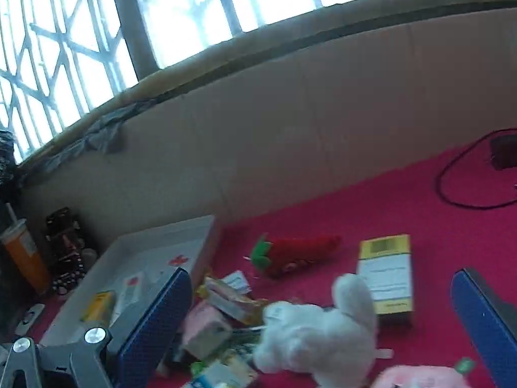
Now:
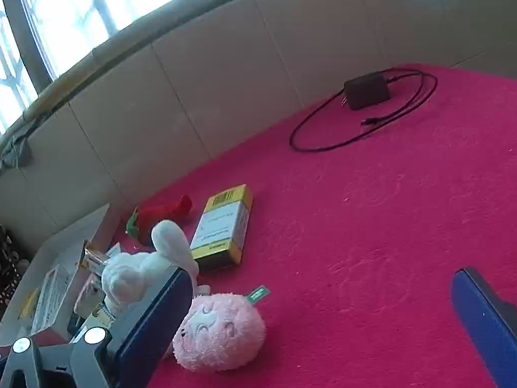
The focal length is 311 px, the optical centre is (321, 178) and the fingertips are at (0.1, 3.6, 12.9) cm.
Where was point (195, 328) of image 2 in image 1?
out of view
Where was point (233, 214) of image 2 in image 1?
[404, 268]
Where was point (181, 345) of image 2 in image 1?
out of view
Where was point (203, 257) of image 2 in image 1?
[380, 315]
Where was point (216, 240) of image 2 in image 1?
[393, 297]
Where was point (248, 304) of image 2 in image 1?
[463, 379]
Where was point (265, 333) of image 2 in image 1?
out of view
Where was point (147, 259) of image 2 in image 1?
[327, 318]
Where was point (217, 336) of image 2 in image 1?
out of view
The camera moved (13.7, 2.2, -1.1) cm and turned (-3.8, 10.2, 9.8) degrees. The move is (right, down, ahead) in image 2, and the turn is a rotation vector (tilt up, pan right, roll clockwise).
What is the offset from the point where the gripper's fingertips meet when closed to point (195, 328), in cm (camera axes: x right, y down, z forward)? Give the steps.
Same point in image 1: out of view, so can't triangulate
Depth ≈ 18.1 cm
Right of the camera ≈ -8.5 cm
Down from the camera ≈ 10.1 cm
Offset = (right, down, depth) − fingertips = (-8.5, 10.1, 18.1) − (0.1, 3.6, 12.9) = (-8.6, 6.5, 5.2) cm
Would closing now pinch that exact spot? no
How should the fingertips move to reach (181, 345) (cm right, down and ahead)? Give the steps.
Same point in image 1: out of view, so can't triangulate
Depth ≈ 17.8 cm
Right of the camera ≈ -9.8 cm
Down from the camera ≈ 11.7 cm
Offset = (right, down, depth) − fingertips = (-9.8, 11.7, 17.8) − (0.1, 3.6, 12.9) = (-9.9, 8.1, 4.9) cm
Would closing now pinch that exact spot? no
